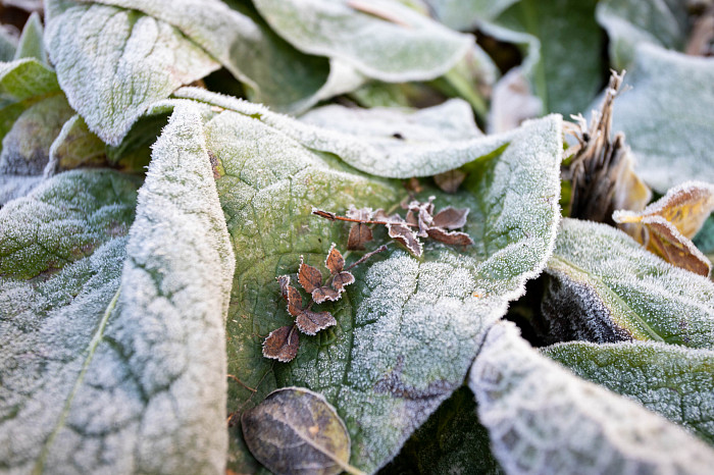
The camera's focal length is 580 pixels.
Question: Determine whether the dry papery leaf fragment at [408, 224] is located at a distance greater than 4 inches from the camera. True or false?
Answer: True

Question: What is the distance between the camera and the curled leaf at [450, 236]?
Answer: ~9.0 inches

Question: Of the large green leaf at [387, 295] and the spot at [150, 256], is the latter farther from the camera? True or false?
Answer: False

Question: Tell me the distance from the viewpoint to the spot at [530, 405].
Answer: ~6.1 inches

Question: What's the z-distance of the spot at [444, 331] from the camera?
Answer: ~7.5 inches

